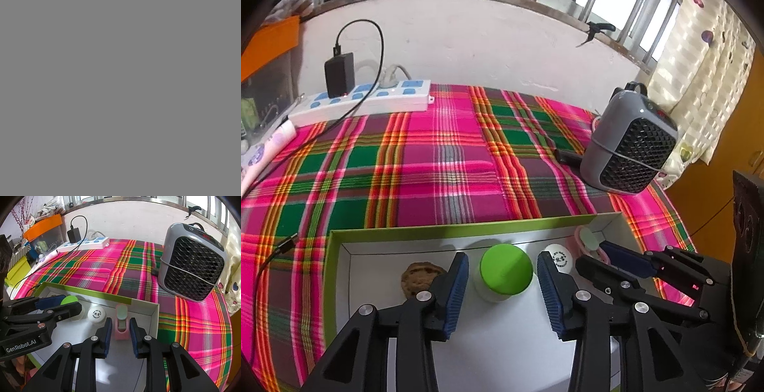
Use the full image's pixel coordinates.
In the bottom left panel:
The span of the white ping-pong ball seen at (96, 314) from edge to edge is 2.7 cm.
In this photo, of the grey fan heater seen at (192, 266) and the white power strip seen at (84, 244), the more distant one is the white power strip.
